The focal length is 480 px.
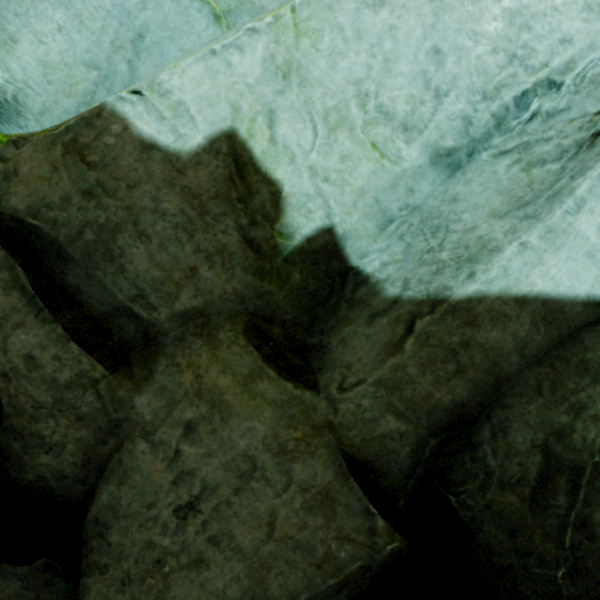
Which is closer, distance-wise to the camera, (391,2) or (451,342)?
(451,342)

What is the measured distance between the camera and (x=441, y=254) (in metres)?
2.18

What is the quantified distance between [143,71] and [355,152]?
1.73 metres

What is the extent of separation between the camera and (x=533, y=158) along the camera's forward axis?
7.17ft

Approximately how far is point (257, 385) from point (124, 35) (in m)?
2.36

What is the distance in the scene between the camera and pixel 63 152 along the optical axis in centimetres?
208

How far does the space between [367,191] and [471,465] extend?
1288mm

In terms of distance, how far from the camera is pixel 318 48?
7.11 feet

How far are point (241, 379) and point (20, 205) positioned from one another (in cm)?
121

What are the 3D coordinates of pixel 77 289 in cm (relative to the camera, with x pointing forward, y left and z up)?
(217, 101, 5)

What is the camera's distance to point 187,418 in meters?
2.12

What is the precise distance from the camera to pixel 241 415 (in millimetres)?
2098

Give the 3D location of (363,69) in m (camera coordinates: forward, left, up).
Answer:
(2.21, -0.29, 1.04)

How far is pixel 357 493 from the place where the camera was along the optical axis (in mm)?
1983

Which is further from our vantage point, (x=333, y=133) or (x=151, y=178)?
(x=333, y=133)

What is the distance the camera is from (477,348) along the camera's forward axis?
1.98 m

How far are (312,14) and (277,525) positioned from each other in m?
2.22

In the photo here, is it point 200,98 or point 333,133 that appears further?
point 333,133

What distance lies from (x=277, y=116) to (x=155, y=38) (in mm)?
1460

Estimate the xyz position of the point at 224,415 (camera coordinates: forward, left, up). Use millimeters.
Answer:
(2106, 332, -510)

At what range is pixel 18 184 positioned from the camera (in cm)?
206
